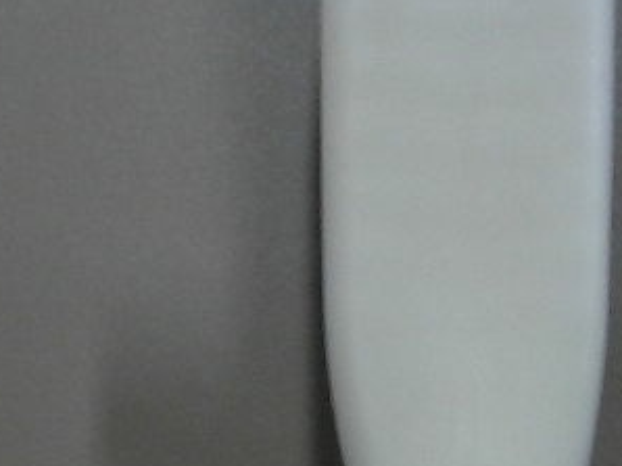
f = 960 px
Question: What's the depth of pixel [286, 124] in this frame? Roughly is fine. Reply in plain English.
Answer: It's 208 mm away.

Question: If I'm looking through this camera, how far away is pixel [410, 402]? Roughly is fine. Reply in plain English.
Answer: Looks like 126 mm.

Question: Judging by depth only, is pixel [545, 40] nearer to the viewer than pixel [249, 253]? (yes/no)
Answer: Yes.

Question: How far from the camera would you say pixel [243, 55] is? Roughly is fine. Reply in plain English.
Answer: Roughly 210 mm from the viewpoint.

Question: what is distance between pixel [410, 402] and pixel [324, 354]
Roughly is fine. Reply in plain English.
Answer: 78 mm

Question: Distance of pixel [324, 354] from the lens? Roughly is fine. Reply in plain English.
Answer: Estimated at 204 mm.

Question: How much distance lies between pixel [243, 55] and pixel [286, 124], point to point? Roughly is fine. Reply in plain English.
Answer: It's about 18 mm.

